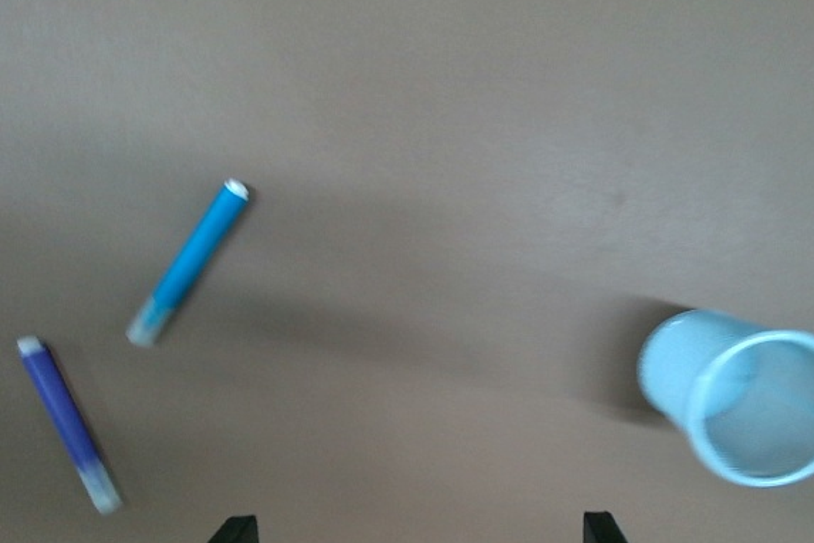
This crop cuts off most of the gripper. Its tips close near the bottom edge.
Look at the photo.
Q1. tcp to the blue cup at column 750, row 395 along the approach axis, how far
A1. That'd be 0.208m.

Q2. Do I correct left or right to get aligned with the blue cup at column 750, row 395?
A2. I'm going with right.

